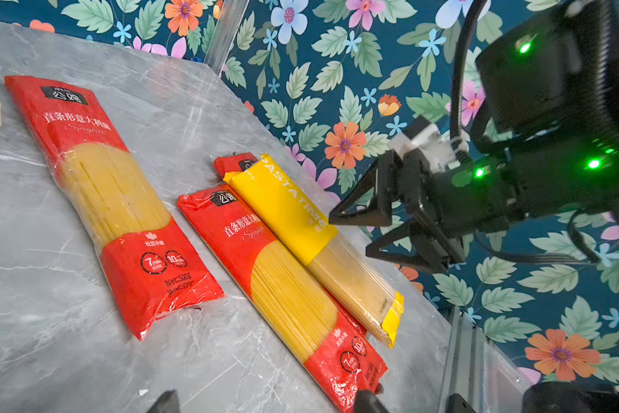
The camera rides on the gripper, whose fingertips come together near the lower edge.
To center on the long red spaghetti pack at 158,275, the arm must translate left.
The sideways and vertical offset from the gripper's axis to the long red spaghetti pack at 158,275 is 88 millimeters left and 40 millimeters down.
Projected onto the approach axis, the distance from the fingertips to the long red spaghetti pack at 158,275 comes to 138 millimeters.
